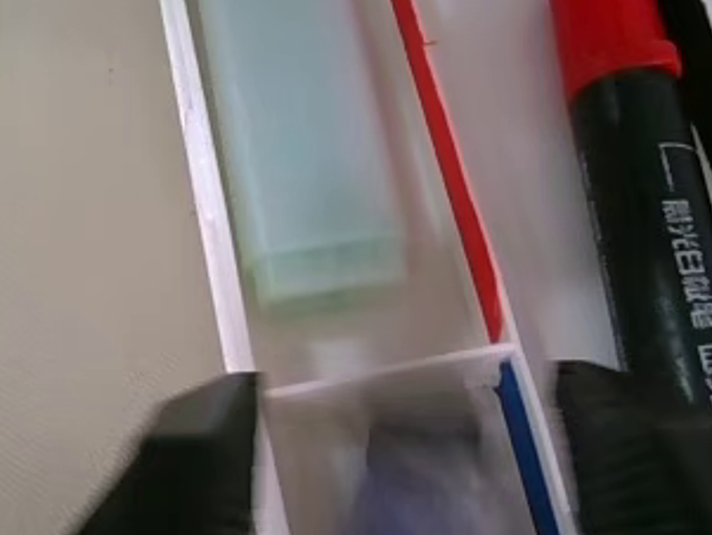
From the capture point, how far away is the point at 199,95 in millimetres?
145

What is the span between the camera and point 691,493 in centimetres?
7.0

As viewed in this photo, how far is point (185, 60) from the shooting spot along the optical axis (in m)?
0.150

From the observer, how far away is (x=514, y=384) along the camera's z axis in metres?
0.127

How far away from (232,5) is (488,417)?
0.075m

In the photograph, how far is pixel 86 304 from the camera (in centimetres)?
14.3

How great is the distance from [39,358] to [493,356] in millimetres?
68

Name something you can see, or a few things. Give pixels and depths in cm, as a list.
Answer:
- red marker [649,197]: 13.6 cm

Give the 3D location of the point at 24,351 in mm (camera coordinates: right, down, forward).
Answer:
(-50, 13, 141)

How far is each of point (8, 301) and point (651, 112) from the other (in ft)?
0.334

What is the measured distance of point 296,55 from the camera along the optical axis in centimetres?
14.5

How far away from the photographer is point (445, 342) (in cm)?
13.9

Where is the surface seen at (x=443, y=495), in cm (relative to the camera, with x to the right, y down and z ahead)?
(1.2, 3.1, 12.4)

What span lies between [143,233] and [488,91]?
0.202ft

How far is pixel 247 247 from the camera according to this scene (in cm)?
13.4
